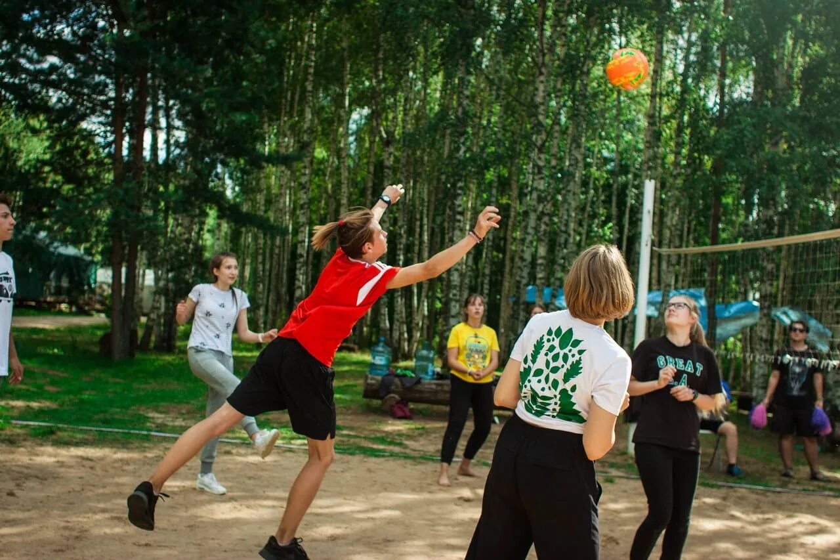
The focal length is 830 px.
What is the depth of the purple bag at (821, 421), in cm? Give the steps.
Endpoints: (815, 407), (826, 435)
Real span ≈ 34.7 cm
Apparent span = √((826 - 815)² + (435 - 407)²) = 30 px
Depth = focal length × real span / apparent span = 830 × 34.7 / 30 = 960.0 cm
